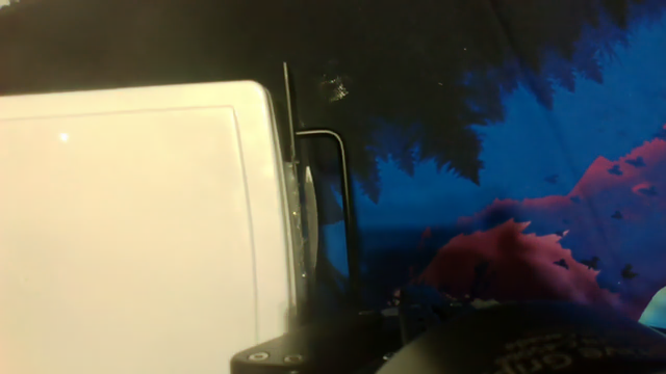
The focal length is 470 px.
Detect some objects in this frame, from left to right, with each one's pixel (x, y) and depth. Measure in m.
white plastic box: [149, 230]; 0.218 m
black metal bracket: [354, 256]; 0.417 m

